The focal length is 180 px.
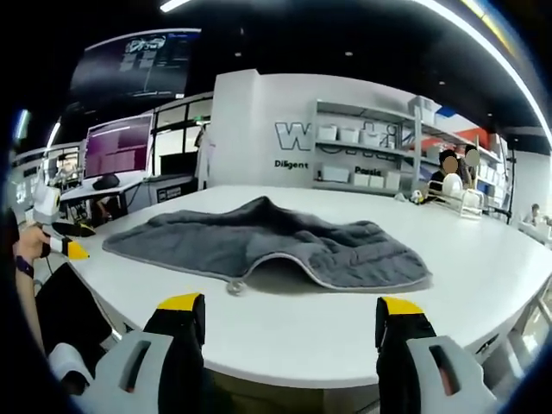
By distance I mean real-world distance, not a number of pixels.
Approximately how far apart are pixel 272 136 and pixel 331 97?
123.1 centimetres

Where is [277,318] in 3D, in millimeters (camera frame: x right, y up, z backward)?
(-10, -115, -180)

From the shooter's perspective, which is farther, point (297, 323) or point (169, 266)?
point (169, 266)

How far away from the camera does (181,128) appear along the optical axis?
10.945 ft

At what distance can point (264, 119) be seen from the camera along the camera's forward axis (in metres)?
2.718

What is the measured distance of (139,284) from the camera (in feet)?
0.623

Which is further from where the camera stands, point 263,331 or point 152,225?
point 152,225

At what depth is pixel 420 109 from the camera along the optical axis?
185.5 cm

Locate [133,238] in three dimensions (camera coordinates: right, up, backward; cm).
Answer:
(-34.6, -5.2, -30.2)

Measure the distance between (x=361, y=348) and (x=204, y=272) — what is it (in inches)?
9.06

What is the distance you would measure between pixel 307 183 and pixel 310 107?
1293mm

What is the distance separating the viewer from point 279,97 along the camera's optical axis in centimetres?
260.1

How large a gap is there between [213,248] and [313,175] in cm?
229.1

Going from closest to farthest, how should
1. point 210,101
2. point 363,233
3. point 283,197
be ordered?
point 363,233
point 283,197
point 210,101

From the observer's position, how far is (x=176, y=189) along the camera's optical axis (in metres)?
2.251

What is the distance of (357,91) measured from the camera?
7.953 ft

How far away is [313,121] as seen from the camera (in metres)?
2.088

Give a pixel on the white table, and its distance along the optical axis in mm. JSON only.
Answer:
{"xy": [345, 319], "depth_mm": 177}
